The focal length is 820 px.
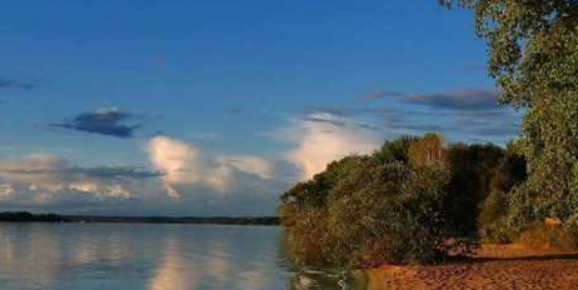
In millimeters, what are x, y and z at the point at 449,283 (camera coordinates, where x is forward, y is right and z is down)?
(31192, 5715, 5016)

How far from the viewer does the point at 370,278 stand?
36.7 meters

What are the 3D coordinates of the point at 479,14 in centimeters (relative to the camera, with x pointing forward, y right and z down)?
(2060, 449, -314)

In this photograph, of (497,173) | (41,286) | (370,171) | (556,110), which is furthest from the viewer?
(497,173)

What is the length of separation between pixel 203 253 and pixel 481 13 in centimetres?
5458

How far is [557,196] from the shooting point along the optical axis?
2032 centimetres

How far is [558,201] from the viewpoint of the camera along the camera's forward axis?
20.5 m

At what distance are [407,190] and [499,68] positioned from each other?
21.1 m

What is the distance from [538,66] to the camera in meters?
19.8

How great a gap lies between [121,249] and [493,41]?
61.0 m

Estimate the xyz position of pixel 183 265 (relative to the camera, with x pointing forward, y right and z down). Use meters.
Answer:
(51.96, -6.75, 7.68)

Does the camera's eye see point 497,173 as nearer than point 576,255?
No

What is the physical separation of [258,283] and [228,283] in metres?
1.41

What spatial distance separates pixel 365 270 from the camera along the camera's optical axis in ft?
137

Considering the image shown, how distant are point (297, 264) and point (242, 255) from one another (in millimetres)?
15887

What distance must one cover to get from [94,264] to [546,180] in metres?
36.5

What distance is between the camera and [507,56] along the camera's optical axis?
20072mm

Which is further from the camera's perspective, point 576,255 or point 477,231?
point 477,231

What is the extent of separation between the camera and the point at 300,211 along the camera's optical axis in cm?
5355

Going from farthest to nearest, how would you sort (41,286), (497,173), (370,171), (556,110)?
(497,173) → (370,171) → (41,286) → (556,110)

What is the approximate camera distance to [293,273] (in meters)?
45.5

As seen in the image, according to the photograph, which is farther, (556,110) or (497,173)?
(497,173)

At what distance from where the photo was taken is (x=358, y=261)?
143 feet
